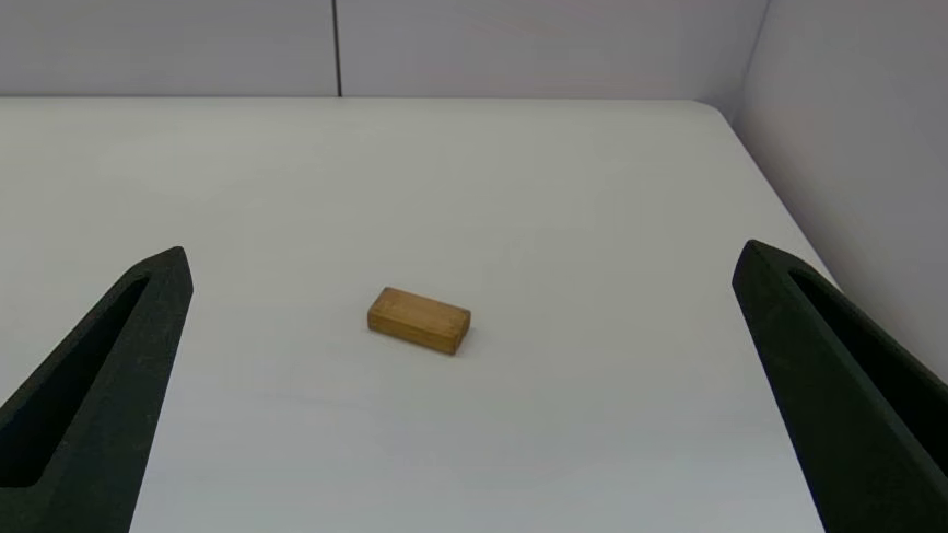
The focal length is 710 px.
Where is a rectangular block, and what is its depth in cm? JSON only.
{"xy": [410, 317], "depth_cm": 43.8}
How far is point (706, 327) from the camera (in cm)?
44.8
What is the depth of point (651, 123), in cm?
67.0
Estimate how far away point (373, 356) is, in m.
0.432
